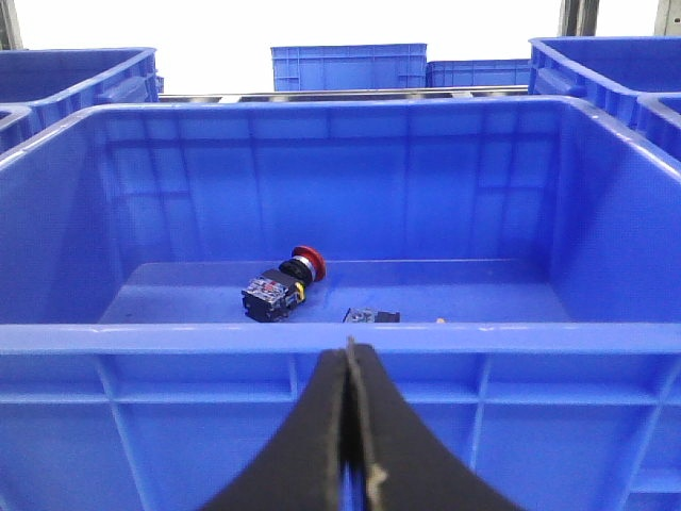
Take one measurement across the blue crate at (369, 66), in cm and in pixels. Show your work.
Actual span: about 42.0 cm
Opposite edges: (274, 69), (425, 65)
Apparent span = sqrt((425 - 274)^2 + (69 - 65)^2) = 151 px
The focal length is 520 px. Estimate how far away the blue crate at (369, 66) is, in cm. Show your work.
Distance = focal length * actual span / apparent span = 520 * 42.0 / 151 = 144.6 cm
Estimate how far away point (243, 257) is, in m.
0.53
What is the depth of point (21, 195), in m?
0.35
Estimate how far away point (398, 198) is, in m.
0.49
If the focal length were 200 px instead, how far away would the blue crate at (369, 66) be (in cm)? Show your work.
Distance = focal length * actual span / apparent span = 200 * 42.0 / 151 = 55.6 cm
